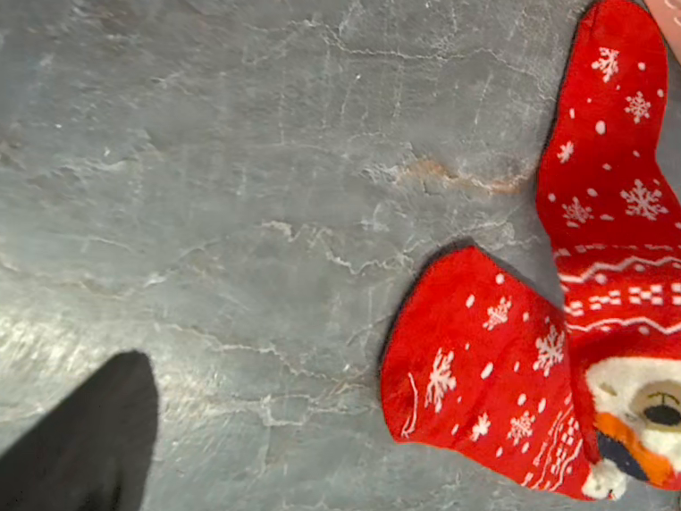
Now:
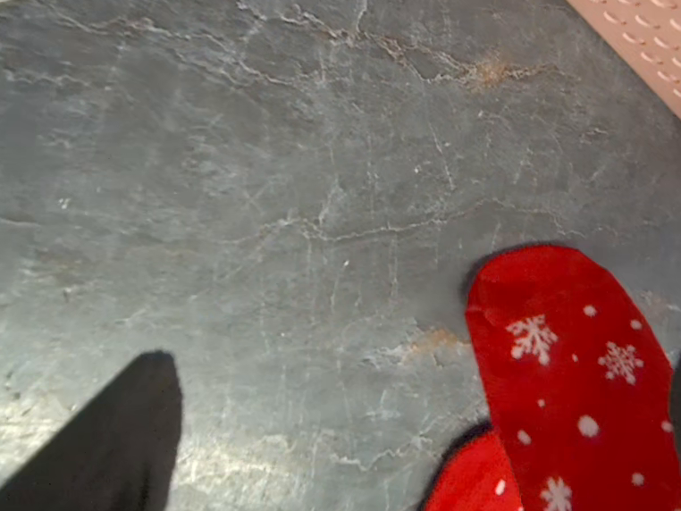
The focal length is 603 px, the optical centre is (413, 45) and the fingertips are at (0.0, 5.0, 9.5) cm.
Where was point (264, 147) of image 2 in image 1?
out of view
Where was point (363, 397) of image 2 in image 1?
[359, 206]
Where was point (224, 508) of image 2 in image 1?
[230, 278]
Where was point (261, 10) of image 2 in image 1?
out of view
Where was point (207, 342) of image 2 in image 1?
[231, 120]
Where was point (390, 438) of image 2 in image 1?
[378, 249]
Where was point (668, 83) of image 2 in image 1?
out of view
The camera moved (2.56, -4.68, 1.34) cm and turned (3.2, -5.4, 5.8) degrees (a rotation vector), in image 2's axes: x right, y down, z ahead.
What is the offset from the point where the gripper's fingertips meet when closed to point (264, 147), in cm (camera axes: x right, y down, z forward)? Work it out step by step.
Match in image 1: out of view, so can't triangulate
Depth by eye ≈ 19.2 cm
Right of the camera ≈ -4.7 cm
Down from the camera ≈ 3.0 cm
From the fingertips = (right, down, depth) − fingertips = (-4.7, 3.0, 19.2) − (0.0, 5.0, 9.5) = (-4.7, -2.0, 9.7) cm
Is that point where the fingertips would close? no
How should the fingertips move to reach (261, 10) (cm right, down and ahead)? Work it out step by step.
Match in image 1: out of view, so can't triangulate
Depth by eye ≈ 18.8 cm
Right of the camera = (x − centre x) × depth / focal length = (261 − 413) × 18.8 / 603 = -4.7 cm
Down from the camera = (y − centre y) × depth / focal length = (10 − 45) × 18.8 / 603 = -1.1 cm
From the fingertips = (right, down, depth) − fingertips = (-4.7, -1.1, 18.8) − (0.0, 5.0, 9.5) = (-4.7, -6.1, 9.3) cm
Is that point where the fingertips would close? no
